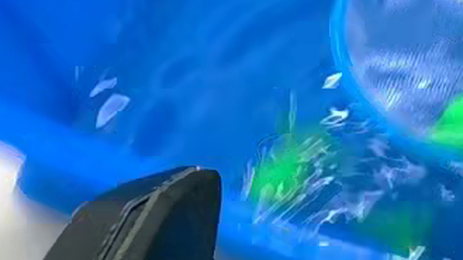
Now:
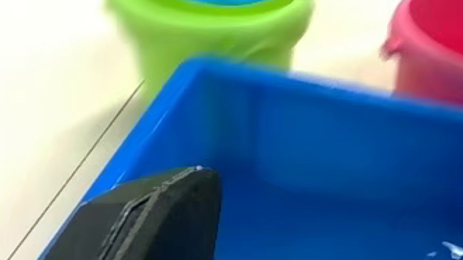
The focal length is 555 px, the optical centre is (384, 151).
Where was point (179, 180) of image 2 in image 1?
on the gripper
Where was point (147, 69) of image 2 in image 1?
out of view
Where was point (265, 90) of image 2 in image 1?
out of view
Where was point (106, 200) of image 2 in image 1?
on the gripper
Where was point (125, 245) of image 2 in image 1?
on the gripper
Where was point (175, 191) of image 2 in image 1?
on the gripper
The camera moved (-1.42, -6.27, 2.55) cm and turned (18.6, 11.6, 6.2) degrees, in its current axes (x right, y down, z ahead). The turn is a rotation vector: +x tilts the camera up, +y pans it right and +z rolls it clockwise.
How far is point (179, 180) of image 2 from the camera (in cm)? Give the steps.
In image 1: it moves with the camera, so can't triangulate
Depth ≈ 8.2 cm
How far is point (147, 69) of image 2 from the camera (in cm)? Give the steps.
In image 1: out of view, so can't triangulate
Depth ≈ 31.7 cm
